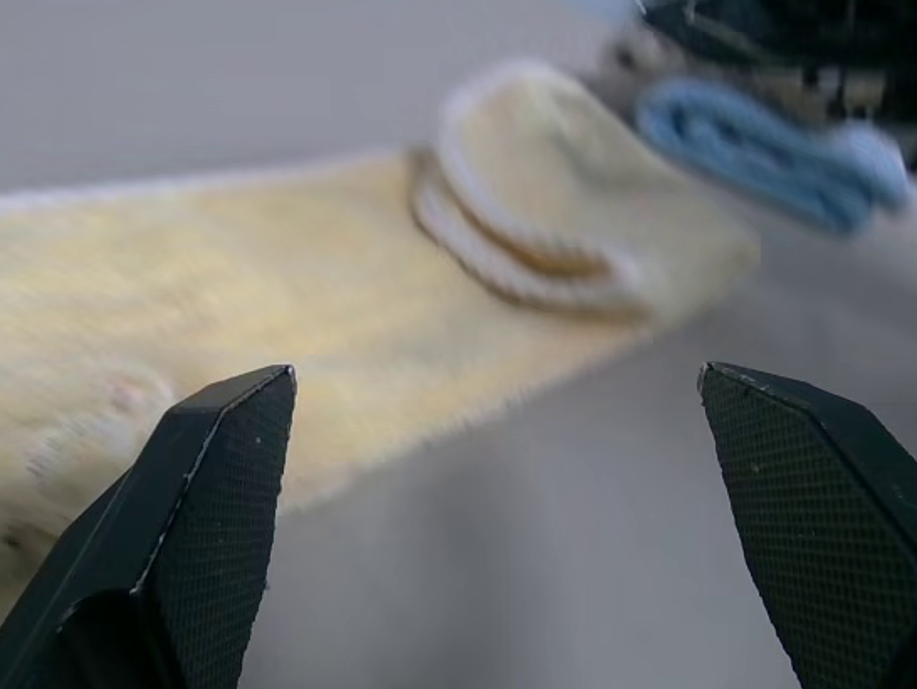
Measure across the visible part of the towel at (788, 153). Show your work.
Real size ≈ 16.4 cm
Opposite edges: (646, 94), (906, 202)
Size in pixels = √((906 - 646)² + (202 - 94)²) = 282 px
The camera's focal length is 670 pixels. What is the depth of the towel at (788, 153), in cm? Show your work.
Distance from the camera = focal length · real size / size in pixels = 670 · 16.4 / 282 = 39.0 cm
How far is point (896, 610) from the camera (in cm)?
6.1
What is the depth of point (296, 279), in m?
0.191
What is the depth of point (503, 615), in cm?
13.3
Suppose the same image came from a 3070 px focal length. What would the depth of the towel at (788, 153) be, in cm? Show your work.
Distance from the camera = focal length · real size / size in pixels = 3070 · 16.4 / 282 = 178.5 cm
